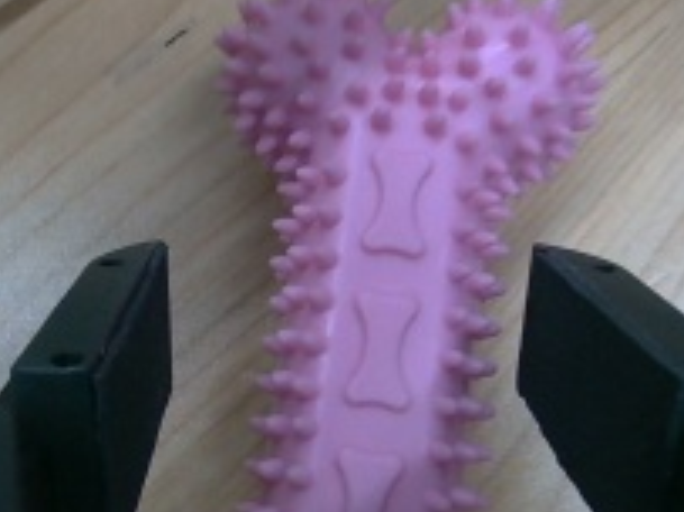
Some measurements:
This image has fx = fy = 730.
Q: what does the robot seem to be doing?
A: it seems to be lining up its open gripper to pick up a pink bone toy.
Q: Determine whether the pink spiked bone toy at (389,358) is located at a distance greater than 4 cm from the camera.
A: Yes
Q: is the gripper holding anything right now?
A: no, nothing yet
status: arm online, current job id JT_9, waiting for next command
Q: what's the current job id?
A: JT_9
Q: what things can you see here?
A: pink spiky bone toy, black gripper fingers, wooden surface
